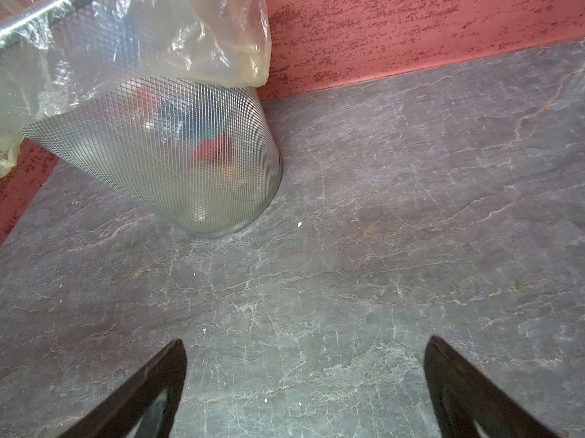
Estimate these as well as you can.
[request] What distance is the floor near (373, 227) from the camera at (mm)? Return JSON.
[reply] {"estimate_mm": 326}
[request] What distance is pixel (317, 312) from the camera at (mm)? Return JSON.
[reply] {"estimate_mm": 298}
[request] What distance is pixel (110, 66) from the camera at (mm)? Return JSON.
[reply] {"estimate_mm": 159}
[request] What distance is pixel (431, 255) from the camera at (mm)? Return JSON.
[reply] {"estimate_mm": 288}
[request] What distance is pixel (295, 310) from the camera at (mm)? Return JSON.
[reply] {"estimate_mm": 307}
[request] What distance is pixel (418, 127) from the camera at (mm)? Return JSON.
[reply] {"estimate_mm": 378}
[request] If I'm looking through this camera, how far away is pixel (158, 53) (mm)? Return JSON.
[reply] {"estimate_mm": 169}
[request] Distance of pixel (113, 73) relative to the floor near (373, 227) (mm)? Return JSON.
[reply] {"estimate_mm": 294}
